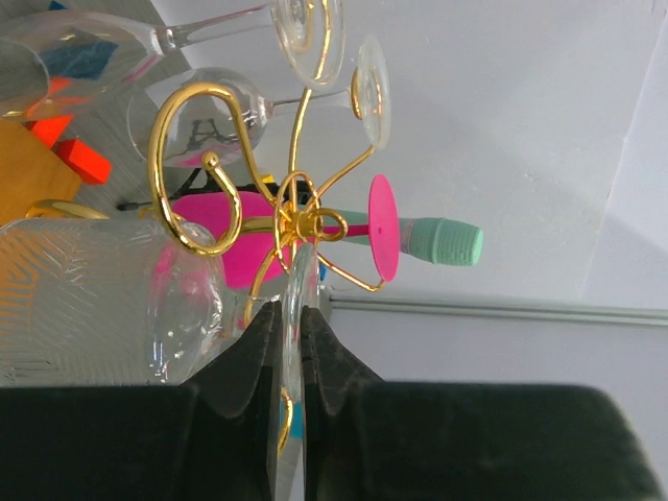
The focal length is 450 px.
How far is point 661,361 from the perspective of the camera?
963mm

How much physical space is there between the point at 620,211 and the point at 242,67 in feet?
2.133

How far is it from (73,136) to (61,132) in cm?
2.9

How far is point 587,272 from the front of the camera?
0.936 metres

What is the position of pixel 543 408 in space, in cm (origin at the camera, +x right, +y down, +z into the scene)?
(1.5, 1.2, 3.5)

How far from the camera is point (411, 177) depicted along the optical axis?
2.614 feet

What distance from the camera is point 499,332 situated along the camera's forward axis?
3.581 feet

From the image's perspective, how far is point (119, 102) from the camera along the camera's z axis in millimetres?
520

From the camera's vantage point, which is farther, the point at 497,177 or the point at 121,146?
the point at 497,177

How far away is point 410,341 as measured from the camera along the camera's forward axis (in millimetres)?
1138

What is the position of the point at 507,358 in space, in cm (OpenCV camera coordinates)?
(38.9, 24.4, 105.0)

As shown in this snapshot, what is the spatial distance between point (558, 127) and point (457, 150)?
141mm

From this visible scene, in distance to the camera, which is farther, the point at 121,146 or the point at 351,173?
the point at 351,173

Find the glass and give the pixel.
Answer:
(84, 303)

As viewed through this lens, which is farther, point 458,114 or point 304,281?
point 458,114

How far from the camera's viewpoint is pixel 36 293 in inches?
5.30

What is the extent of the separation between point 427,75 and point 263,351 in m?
0.607

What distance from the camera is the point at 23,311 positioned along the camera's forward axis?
13.3 cm
